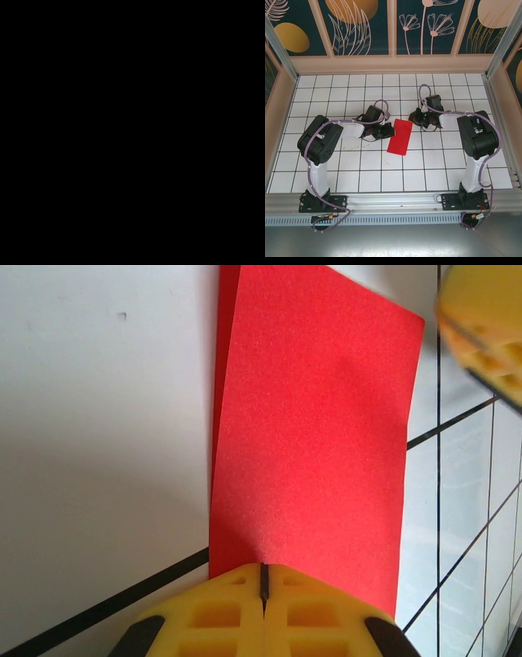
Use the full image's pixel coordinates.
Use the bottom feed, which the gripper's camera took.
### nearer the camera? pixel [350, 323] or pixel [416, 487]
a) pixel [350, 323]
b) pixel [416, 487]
a

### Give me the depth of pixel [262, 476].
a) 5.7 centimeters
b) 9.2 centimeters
b

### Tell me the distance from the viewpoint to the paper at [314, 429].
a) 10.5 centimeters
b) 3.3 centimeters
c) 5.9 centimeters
a

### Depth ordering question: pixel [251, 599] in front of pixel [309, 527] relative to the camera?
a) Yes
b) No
a

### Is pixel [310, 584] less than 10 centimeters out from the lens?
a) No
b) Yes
b

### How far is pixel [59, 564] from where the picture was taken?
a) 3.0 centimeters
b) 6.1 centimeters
b

